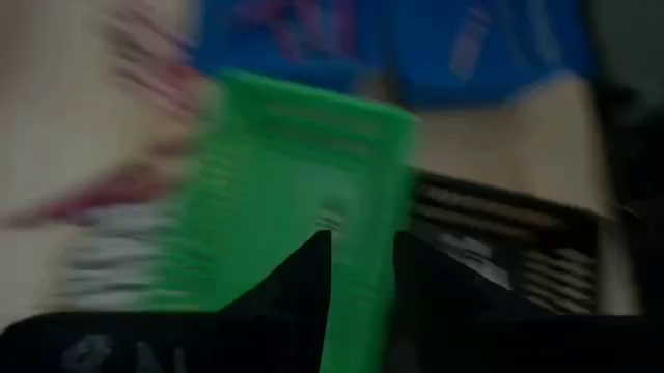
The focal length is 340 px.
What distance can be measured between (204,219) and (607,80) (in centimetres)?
31.1

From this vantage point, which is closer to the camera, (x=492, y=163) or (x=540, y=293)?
(x=540, y=293)

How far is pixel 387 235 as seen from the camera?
0.168m

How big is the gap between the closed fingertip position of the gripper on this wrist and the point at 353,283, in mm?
108

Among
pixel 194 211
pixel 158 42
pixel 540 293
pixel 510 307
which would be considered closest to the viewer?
pixel 510 307

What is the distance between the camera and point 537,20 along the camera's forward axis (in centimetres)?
22.8

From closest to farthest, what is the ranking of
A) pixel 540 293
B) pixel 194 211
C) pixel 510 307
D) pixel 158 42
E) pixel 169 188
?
pixel 510 307 < pixel 194 211 < pixel 540 293 < pixel 169 188 < pixel 158 42

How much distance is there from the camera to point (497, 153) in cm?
24.1

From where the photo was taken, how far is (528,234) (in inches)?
7.97

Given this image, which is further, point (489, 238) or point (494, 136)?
point (494, 136)

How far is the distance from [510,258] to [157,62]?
28.5 centimetres

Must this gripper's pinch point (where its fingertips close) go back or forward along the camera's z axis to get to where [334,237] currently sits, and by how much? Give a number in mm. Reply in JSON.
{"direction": "forward", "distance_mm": 109}

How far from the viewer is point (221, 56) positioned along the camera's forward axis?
0.768 feet

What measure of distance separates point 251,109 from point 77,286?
153 millimetres

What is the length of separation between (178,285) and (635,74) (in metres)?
0.359

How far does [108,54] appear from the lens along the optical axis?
0.840ft

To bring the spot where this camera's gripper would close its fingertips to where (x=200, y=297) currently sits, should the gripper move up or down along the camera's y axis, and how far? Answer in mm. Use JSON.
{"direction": "down", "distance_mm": 46}

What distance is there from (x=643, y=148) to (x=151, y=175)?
0.329 m

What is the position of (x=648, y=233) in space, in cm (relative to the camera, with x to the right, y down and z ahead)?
(20.8, 2.9, 21.9)

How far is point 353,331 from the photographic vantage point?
0.647ft

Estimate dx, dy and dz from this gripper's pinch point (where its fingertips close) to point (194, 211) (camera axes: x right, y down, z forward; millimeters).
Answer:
(-85, -7, 70)

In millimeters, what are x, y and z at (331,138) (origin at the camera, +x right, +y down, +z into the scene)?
(-2, -33, 220)

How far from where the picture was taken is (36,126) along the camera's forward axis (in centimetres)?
23.8

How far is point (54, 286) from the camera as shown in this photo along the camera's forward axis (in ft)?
0.686

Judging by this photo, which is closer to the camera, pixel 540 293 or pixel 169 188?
pixel 540 293

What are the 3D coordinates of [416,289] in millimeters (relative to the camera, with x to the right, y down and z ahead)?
(21, 25, 84)

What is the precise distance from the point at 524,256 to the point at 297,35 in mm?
226
